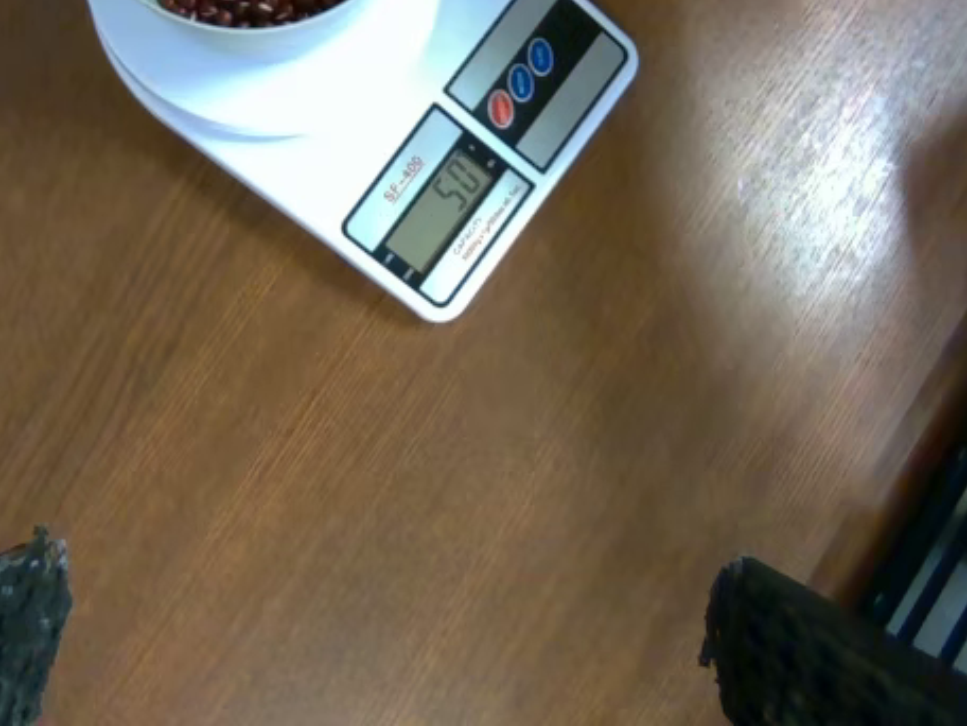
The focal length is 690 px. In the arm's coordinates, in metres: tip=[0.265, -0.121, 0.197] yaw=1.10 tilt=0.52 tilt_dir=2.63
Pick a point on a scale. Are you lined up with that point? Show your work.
Scale: at (406, 134)
Spot straight below the gripper: (386, 451)
Error right in the picture ≈ 0.007 m
Error up in the picture ≈ 0.134 m
Picture right, in the arm's axes = (cos(yaw), sin(yaw)) = (cos(1.10), sin(1.10)) = (0.454, 0.891)
Picture up, in the arm's axes = (-sin(yaw), cos(yaw)) = (-0.891, 0.454)
Move = error right * picture right + error up * picture up = 0.007 * (0.454, 0.891) + 0.134 * (-0.891, 0.454) = (-0.116, 0.067) m
Goal = tip + move = (0.265, -0.121) + (-0.116, 0.067) = (0.149, -0.054) m
Length of the move = sqrt((-0.116)^2 + 0.067^2) = 0.134 m
Lined up (within 0.02 m)? 0.134 >= 0.02, so no
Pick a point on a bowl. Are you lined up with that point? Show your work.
Bowl: at (278, 43)
Spot straight below the gripper: (386, 451)
Error right in the picture ≈ -0.040 m
Error up in the picture ≈ 0.148 m
Picture right, in the arm's axes = (cos(yaw), sin(yaw)) = (cos(1.10), sin(1.10)) = (0.454, 0.891)
Picture up, in the arm's axes = (-sin(yaw), cos(yaw)) = (-0.891, 0.454)
Move = error right * picture right + error up * picture up = -0.040 * (0.454, 0.891) + 0.148 * (-0.891, 0.454) = (-0.150, 0.032) m
Goal = tip + move = (0.265, -0.121) + (-0.150, 0.032) = (0.115, -0.089) m
Length of the move = sqrt((-0.150)^2 + 0.032^2) = 0.153 m
Lined up (within 0.02 m)? 0.153 >= 0.02, so no
